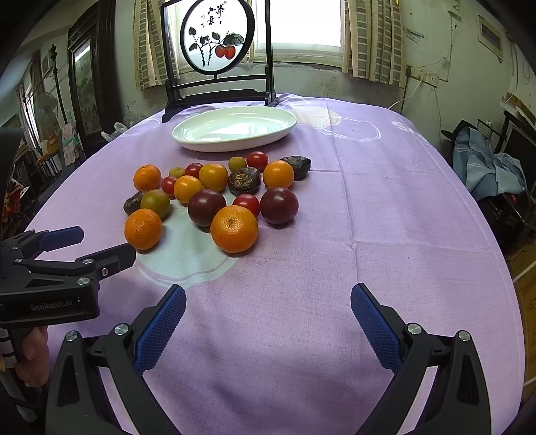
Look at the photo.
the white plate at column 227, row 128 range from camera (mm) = 415
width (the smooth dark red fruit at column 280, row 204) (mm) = 38
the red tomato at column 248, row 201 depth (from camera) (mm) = 210
